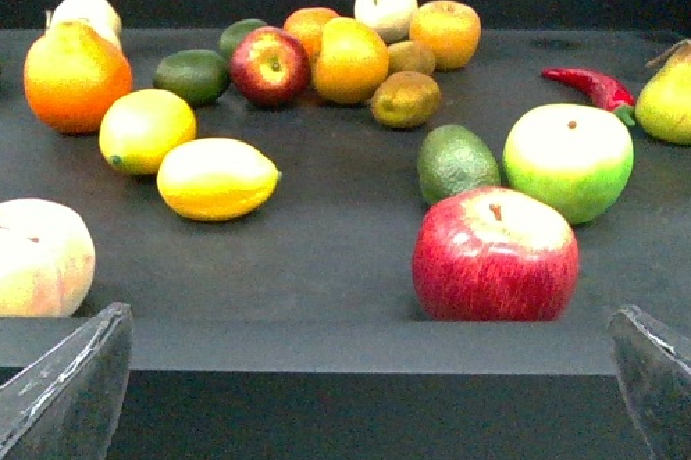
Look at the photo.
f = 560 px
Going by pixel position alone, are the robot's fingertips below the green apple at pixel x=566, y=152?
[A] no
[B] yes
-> B
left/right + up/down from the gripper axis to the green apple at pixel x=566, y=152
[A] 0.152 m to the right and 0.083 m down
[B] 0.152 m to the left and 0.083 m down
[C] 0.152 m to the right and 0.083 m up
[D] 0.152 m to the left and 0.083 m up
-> A
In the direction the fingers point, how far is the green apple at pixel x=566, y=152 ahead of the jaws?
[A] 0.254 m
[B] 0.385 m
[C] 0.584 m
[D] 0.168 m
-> A
